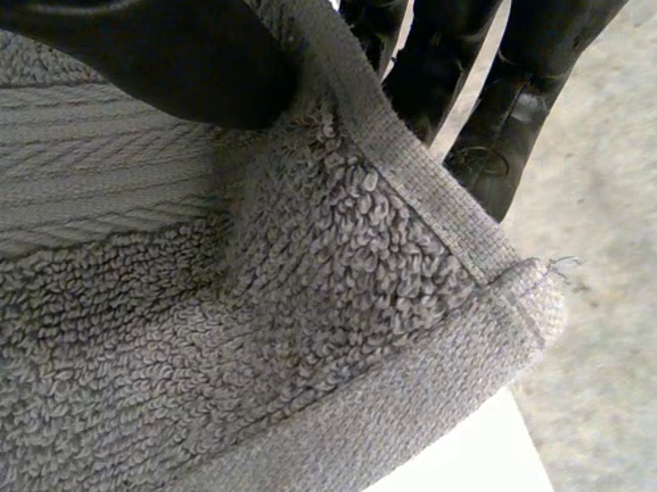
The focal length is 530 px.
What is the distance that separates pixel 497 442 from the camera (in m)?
0.462

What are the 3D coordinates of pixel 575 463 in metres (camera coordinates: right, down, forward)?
(0.248, 0.220, 0.538)

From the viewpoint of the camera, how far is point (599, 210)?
1.647ft

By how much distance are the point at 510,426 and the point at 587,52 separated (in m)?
0.360

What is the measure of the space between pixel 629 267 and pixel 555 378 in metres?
0.132

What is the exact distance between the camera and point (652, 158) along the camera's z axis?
0.478 meters

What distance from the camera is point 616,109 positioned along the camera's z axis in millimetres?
485

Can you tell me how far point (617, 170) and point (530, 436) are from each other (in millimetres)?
282

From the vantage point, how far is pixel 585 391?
52.6 cm

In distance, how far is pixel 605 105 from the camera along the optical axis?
489 millimetres

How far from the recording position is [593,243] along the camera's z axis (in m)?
0.507

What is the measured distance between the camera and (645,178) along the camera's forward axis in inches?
18.97

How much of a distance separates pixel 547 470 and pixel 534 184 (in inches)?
11.60

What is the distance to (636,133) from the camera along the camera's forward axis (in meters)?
0.481

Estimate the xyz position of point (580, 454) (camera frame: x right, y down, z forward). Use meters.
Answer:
(0.252, 0.209, 0.535)

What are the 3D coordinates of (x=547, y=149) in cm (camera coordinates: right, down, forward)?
(21.3, -9.4, 51.6)

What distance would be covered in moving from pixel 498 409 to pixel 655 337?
0.158 metres
